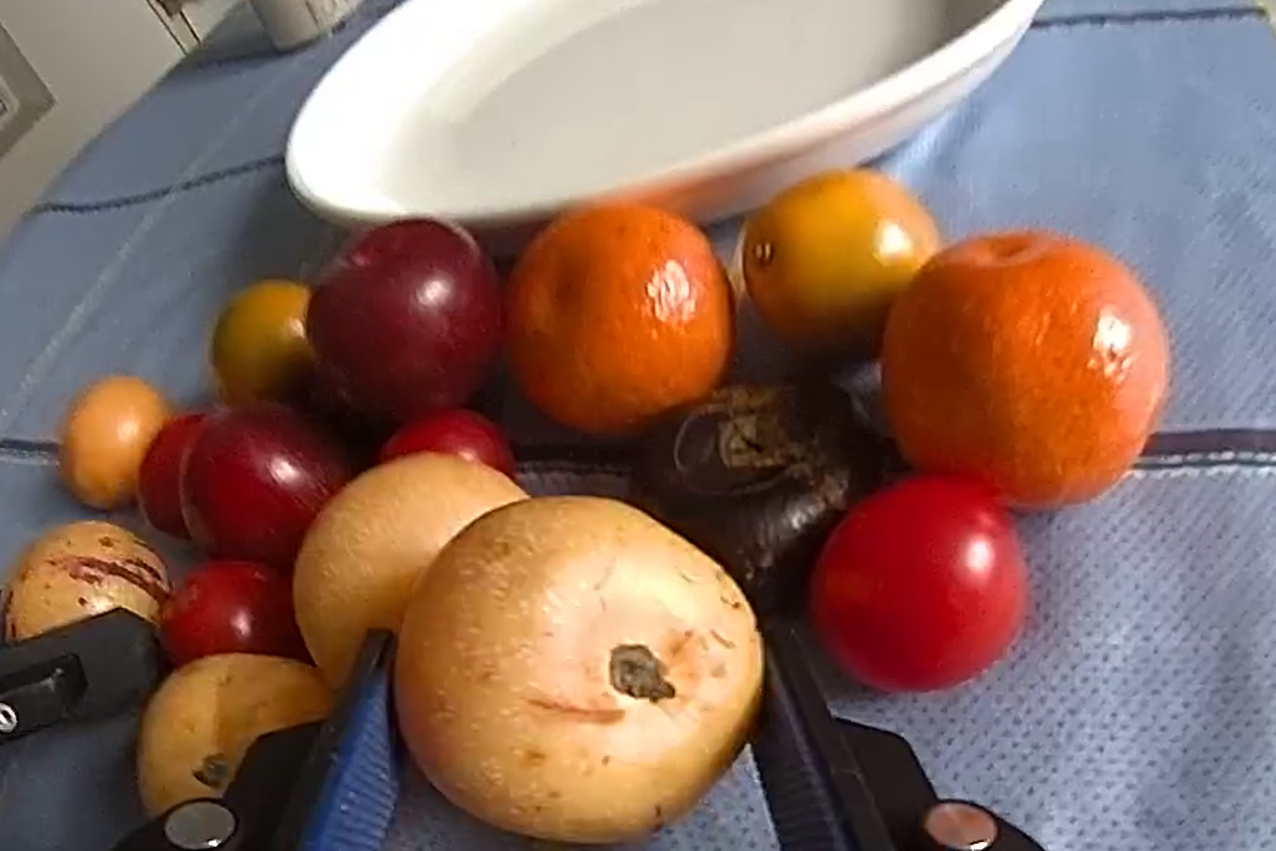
Query: Sorting by position in the frame with the lowest in the image listed first, which of the dark fruit at (x=405, y=312) or the small red tomato at (x=915, y=599) comes first?
Result: The small red tomato
Query: Seen from the reverse side of a transparent slide of this photo, which side of the dark fruit at (x=405, y=312) is the small red tomato at (x=915, y=599) on: right or left?
Result: Left
Query: Suppose the robot is aiming for the small red tomato at (x=915, y=599) but is positioned above the dark fruit at (x=405, y=312) by mistake. To fix this, should it move left or right?
Result: Right
